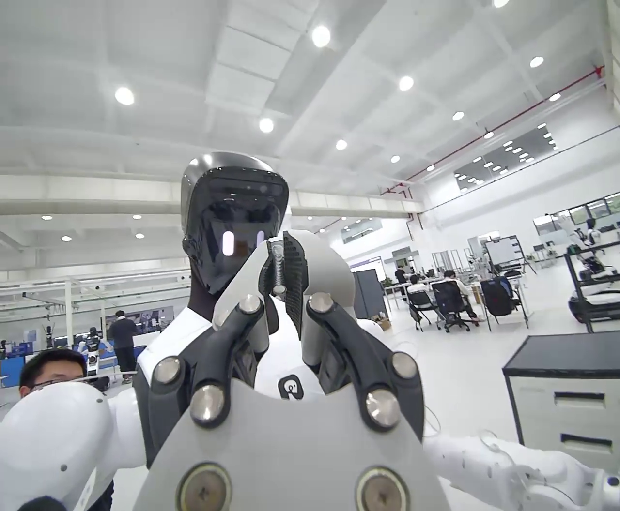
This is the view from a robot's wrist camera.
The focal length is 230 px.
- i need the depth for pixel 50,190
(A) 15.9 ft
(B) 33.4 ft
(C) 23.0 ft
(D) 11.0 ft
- D
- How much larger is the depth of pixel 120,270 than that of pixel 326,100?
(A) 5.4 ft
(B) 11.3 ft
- A
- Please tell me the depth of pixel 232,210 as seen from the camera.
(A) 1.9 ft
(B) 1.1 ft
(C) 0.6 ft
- B
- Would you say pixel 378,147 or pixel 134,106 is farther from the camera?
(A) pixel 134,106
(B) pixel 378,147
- B
